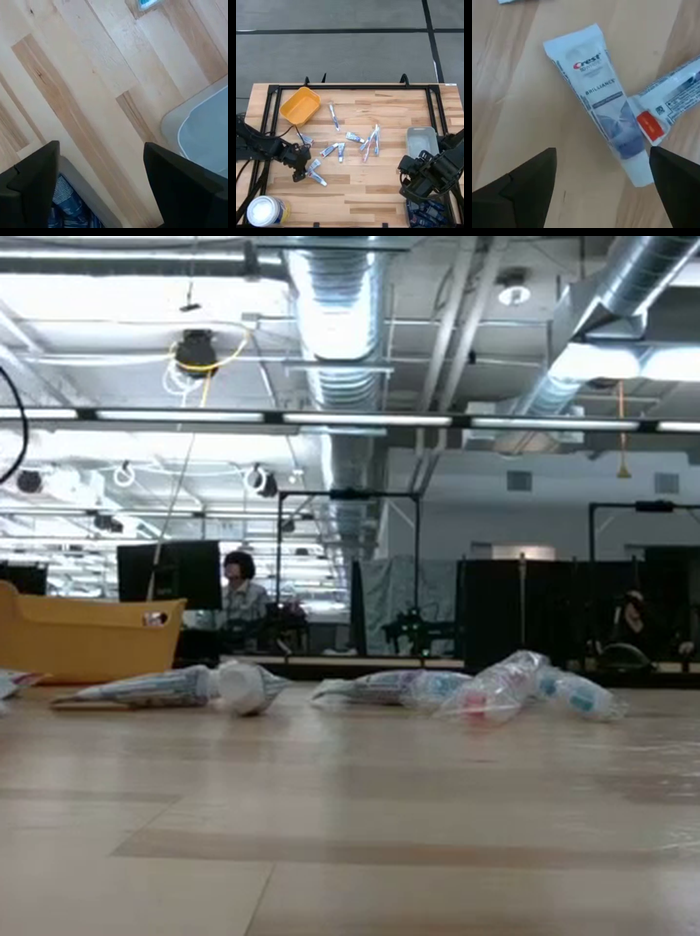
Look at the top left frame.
**Question:** Tell me whether pixel 163,100 is closer to the camera than pixel 201,199. Write 1 for yes and 0 for no.
**Answer:** 0

**Question:** Compute the depth of pixel 206,132 in camera coordinates. (in centimeters) Just the number.
**Answer:** 33.8

**Question:** Estimate the distance from the camera to pixel 71,105. (in centimeters) Just the number.
**Answer:** 30.8

**Question:** What distance is pixel 136,163 from the camera at (centimeters)? Just the number.
**Answer:** 32.9

**Question:** Give the 3D distance separating pixel 136,163 and pixel 147,135. (in centimeters) Just the number.
**Answer:** 4.6

**Question:** Along the viewing direction, how far away is pixel 98,209 (centimeters)? Just the number.
**Answer:** 32.8

**Question:** Tell me the distance from the viewpoint to pixel 147,135. (in centimeters) Just the number.
**Answer:** 32.7

